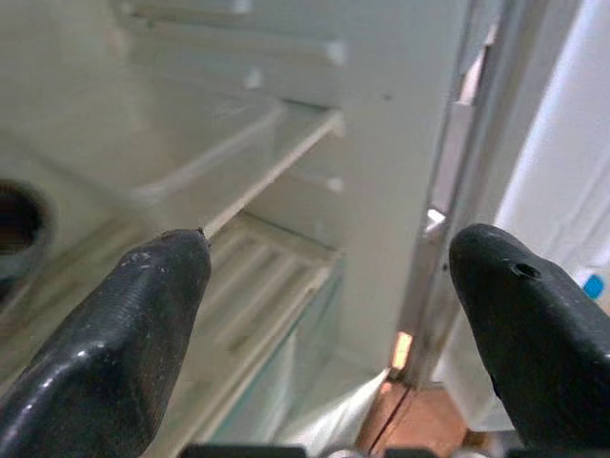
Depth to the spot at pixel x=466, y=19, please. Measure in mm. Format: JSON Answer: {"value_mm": 235}
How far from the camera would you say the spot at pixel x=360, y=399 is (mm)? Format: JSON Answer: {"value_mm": 559}
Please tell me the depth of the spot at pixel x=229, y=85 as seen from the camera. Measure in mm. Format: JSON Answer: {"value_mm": 344}
